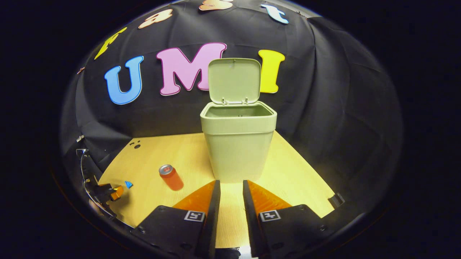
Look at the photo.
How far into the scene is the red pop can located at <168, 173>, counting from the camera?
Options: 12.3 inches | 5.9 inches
12.3 inches
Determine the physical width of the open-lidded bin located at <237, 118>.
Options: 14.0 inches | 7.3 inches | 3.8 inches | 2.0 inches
7.3 inches
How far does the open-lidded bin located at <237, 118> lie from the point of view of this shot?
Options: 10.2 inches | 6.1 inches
10.2 inches
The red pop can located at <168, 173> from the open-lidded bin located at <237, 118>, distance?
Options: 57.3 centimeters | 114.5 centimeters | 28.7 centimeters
28.7 centimeters
